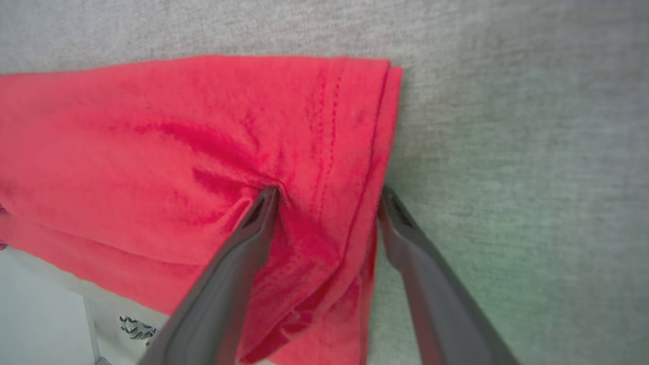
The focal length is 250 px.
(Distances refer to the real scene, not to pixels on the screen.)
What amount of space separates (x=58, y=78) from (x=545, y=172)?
22.9 centimetres

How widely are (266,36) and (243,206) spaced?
0.066 metres

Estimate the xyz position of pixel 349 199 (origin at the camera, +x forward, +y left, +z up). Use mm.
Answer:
(88, -9, -7)

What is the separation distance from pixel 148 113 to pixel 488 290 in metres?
0.157

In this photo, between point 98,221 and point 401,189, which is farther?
point 98,221

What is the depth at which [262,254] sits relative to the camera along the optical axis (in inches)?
3.22

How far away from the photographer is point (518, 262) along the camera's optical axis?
0.079 meters

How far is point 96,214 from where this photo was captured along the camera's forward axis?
0.140 metres

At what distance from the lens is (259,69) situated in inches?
3.54

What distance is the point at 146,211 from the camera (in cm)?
12.5

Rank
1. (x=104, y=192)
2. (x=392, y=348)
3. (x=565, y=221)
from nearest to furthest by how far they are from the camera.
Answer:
(x=565, y=221) < (x=392, y=348) < (x=104, y=192)

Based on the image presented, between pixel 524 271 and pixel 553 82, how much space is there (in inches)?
2.33

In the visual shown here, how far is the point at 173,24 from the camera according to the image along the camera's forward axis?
10.2 centimetres

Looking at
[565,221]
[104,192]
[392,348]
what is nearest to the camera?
[565,221]

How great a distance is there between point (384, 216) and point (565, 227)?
5.4cm

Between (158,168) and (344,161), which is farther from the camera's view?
(158,168)

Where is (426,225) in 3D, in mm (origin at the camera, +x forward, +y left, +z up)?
(86, -36, -16)

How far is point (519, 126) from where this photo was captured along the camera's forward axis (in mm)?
71

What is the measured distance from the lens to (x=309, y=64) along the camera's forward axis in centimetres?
8.5

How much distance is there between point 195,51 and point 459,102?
0.336 ft

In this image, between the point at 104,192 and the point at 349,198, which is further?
the point at 104,192

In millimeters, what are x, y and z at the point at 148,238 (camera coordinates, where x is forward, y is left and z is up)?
(128, 92, -31)

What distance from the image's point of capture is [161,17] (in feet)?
0.340
